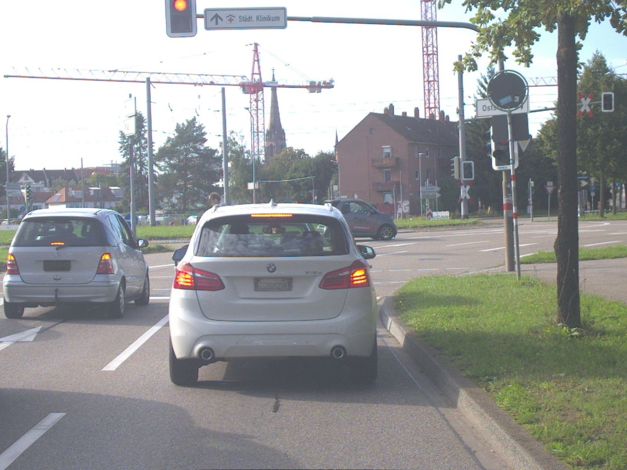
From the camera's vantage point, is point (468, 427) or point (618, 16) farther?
point (618, 16)

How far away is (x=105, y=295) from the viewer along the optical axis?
18.2m

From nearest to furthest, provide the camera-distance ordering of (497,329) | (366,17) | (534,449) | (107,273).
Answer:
(534,449) → (497,329) → (107,273) → (366,17)

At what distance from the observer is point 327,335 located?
1088 centimetres

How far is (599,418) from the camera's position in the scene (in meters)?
8.53

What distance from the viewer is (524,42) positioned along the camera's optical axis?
47.6 ft

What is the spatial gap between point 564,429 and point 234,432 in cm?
229

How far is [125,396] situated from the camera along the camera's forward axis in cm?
1113

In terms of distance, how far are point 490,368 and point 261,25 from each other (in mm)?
18373

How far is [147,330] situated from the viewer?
17.6 metres

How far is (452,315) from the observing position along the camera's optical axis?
16.0 meters

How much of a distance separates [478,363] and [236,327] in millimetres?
2134

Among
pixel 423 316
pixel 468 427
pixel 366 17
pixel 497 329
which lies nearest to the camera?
pixel 468 427

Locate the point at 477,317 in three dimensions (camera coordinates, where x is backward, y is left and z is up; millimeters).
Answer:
(-15921, -1937, -963)

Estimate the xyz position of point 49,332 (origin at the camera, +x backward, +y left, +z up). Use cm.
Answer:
(-1692, 333, -122)

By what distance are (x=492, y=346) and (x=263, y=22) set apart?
1697 cm

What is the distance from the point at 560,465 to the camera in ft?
23.7

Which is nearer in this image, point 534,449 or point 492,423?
point 534,449

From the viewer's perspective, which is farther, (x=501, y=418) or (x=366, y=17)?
(x=366, y=17)

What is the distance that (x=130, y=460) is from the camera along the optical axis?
8.21 metres

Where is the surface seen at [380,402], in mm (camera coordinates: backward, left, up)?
(-10670, -533, -1318)

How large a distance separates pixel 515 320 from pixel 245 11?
14946mm

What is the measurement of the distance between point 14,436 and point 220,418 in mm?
1577
